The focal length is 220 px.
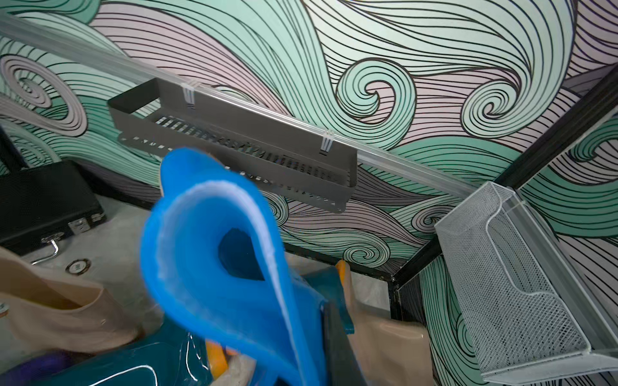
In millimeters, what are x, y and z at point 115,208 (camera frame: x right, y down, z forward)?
(-561, 47, 609)

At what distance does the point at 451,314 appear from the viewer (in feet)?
1.687

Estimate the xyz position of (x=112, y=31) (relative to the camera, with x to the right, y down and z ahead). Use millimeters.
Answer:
(-369, -271, 394)

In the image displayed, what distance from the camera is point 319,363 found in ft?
0.212

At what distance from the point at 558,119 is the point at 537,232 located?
19.4cm

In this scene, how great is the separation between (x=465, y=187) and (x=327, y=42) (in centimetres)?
39.8

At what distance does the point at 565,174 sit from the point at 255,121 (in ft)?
1.846

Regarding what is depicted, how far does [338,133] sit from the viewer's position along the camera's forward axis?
45.8 cm

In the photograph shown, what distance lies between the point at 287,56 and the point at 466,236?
18.28 inches

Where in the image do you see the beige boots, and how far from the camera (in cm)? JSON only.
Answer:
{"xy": [60, 310], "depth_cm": 28.6}

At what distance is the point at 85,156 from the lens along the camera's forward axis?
61.1cm

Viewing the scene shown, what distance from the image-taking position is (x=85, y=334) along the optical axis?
1.149 feet

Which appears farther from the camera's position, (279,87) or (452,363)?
(452,363)

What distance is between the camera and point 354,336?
53.3 centimetres

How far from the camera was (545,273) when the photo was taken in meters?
0.323

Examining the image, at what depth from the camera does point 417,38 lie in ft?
1.128

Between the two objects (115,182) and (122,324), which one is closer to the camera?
(122,324)

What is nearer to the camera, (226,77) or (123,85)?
(226,77)
